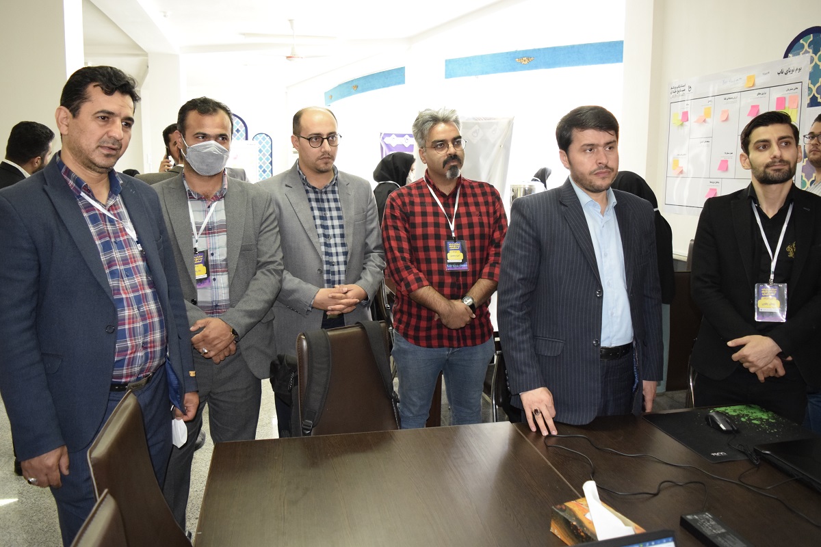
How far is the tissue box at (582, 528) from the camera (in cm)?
124.6
